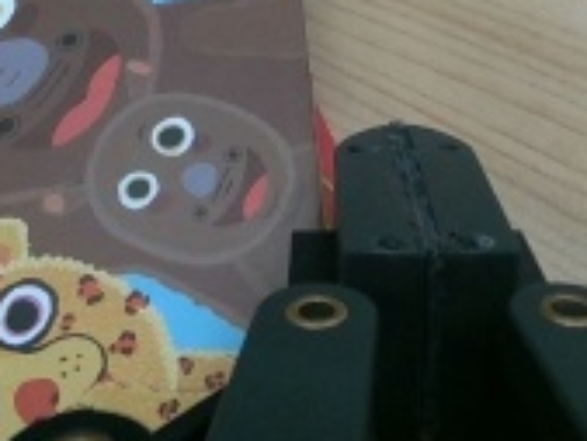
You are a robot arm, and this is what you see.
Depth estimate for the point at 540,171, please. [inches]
5.1 in
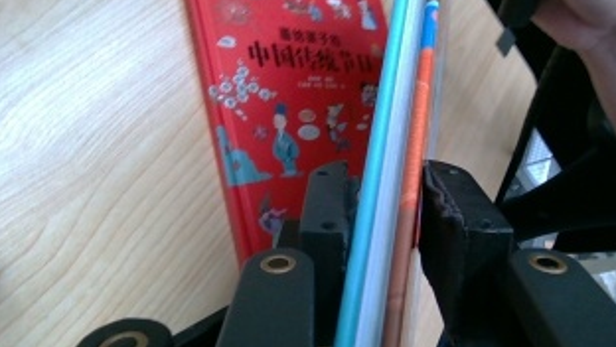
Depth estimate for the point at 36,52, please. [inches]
9.0 in
